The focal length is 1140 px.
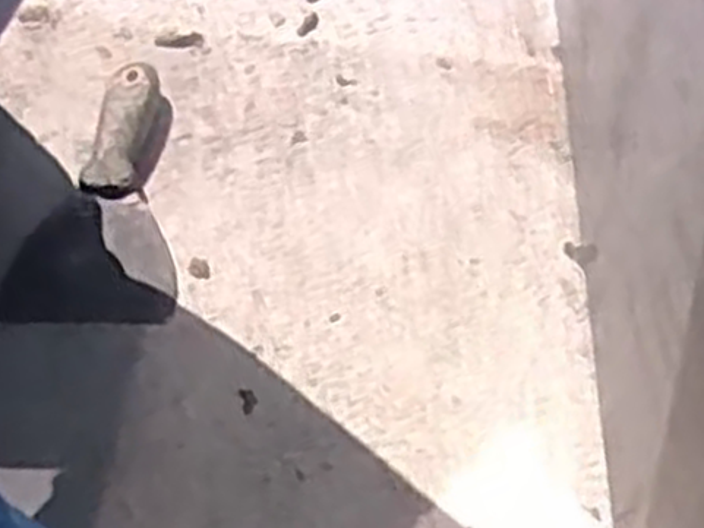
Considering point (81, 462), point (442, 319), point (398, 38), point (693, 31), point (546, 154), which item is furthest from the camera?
point (398, 38)

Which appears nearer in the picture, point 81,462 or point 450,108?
point 81,462

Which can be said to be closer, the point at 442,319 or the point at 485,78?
the point at 442,319

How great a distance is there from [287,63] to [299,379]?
0.909ft

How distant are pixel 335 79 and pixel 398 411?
0.281m

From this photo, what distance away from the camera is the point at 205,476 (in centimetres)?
57.9

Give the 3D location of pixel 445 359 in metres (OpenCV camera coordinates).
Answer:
(0.052, 0.052, 0.632)

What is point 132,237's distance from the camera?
0.674 m

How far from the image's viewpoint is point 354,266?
67.8 cm

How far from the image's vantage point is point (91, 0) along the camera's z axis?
844 millimetres

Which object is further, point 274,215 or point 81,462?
point 274,215

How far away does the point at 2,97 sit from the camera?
2.521 feet

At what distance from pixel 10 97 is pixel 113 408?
0.270 metres

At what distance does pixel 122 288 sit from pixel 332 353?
4.99 inches

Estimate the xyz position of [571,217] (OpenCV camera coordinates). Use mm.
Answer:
(137, -29, 705)

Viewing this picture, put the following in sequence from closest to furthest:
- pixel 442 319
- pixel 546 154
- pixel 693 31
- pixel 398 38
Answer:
pixel 693 31
pixel 442 319
pixel 546 154
pixel 398 38

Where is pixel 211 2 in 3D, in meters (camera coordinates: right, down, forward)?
(-0.106, -0.197, 0.850)

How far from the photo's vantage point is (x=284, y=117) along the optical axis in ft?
2.507

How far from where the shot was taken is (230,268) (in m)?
0.670

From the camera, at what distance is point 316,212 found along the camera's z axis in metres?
0.705

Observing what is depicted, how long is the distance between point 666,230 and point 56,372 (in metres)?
0.331

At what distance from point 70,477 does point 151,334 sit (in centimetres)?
9.4

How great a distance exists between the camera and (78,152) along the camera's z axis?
2.394 ft
